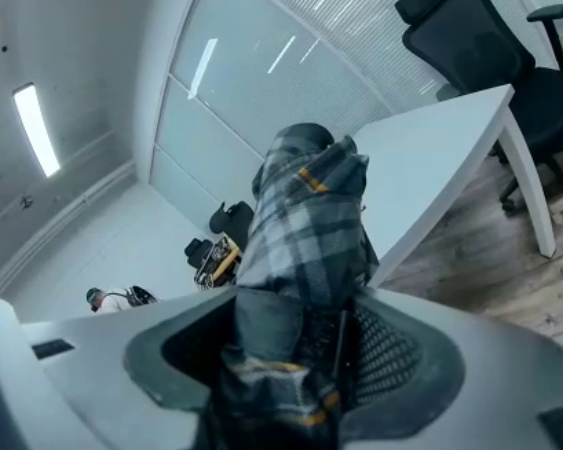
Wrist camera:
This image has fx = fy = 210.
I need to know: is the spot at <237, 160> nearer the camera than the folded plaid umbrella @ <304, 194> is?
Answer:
No
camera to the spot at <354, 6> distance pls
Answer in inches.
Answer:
27.4 in
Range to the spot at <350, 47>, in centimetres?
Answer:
88.2 cm
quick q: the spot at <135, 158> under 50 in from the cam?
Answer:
No
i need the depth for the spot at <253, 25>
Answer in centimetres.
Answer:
96.2 cm
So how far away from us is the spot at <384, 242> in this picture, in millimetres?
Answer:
389 mm
